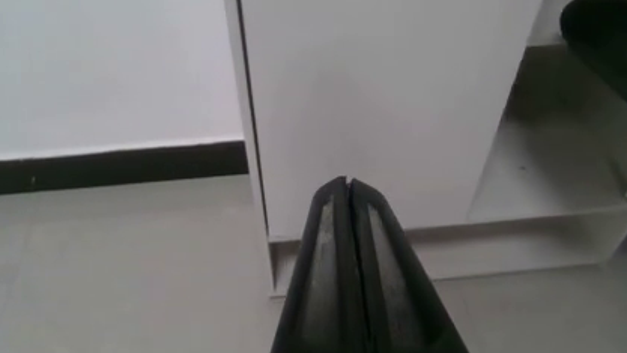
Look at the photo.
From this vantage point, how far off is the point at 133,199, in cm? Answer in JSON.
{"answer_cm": 66.3}
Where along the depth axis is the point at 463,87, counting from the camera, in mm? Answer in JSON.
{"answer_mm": 390}
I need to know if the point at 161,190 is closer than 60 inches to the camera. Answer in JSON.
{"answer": true}
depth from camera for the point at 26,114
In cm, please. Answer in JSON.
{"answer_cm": 60.2}
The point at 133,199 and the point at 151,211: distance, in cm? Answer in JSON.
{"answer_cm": 3.5}
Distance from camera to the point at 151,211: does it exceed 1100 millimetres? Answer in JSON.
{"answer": false}
